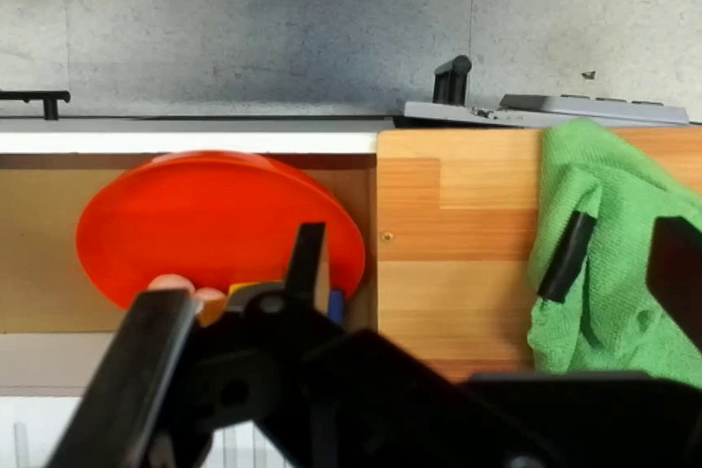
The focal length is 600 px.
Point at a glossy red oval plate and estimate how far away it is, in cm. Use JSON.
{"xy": [212, 233], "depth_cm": 41.0}
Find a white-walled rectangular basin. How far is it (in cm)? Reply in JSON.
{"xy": [114, 143], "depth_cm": 36.9}
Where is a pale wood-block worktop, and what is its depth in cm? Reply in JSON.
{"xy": [460, 289], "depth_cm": 35.6}
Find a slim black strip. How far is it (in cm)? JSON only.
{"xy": [569, 257], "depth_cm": 31.9}
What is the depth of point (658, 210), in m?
0.317
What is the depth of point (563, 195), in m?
0.324
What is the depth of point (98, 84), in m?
0.940
